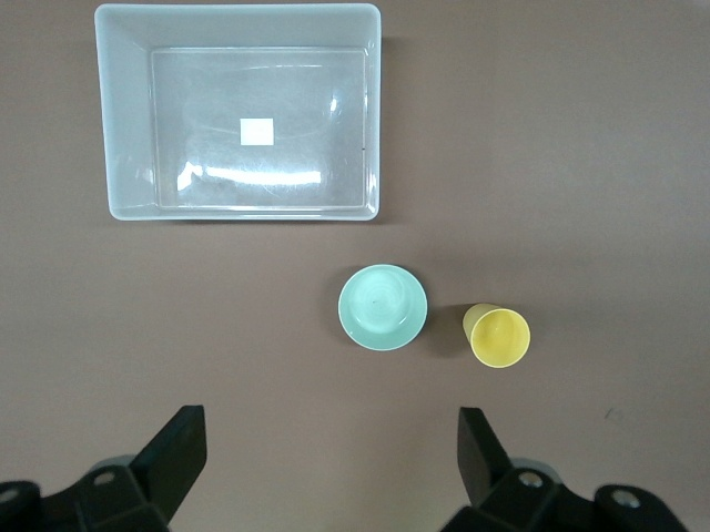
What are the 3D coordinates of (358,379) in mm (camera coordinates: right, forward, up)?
(1, 642, -163)

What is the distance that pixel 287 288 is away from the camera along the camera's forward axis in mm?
622

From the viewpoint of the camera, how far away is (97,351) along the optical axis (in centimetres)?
63.5

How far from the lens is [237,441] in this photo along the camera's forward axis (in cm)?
65.6

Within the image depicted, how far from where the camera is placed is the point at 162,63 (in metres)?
0.577

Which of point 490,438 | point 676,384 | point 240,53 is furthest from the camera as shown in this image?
point 676,384

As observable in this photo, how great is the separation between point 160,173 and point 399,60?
366 mm

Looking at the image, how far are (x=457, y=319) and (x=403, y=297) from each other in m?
0.087

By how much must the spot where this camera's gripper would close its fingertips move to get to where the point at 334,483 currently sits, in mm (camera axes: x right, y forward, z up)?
(-27, 501, -269)

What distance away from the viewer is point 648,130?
0.591 meters

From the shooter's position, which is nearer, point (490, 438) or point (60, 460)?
point (490, 438)

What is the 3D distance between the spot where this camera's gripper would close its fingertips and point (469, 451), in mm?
55

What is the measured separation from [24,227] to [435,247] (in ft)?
1.929

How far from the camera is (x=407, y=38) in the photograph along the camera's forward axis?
57.4 cm

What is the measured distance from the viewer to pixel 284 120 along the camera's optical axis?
58.9 cm

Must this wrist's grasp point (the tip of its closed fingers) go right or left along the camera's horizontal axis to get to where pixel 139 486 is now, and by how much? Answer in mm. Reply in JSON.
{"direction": "left", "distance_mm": 46}

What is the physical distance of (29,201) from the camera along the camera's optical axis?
1.983ft

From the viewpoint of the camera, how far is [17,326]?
2.066 feet

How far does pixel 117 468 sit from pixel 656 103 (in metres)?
0.727

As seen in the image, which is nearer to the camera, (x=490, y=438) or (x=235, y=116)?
(x=490, y=438)

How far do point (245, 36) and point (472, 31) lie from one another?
0.299 meters

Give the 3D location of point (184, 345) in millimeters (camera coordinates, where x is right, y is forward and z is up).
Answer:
(-257, 634, -110)

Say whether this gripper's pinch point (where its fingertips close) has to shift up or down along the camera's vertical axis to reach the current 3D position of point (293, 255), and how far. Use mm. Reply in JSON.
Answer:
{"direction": "up", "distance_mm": 84}

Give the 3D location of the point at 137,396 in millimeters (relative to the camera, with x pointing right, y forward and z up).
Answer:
(-335, 645, -190)

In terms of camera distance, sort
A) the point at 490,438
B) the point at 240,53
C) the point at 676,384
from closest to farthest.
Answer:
the point at 490,438 → the point at 240,53 → the point at 676,384

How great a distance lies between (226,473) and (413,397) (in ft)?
1.027

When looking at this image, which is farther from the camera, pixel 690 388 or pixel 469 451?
pixel 690 388
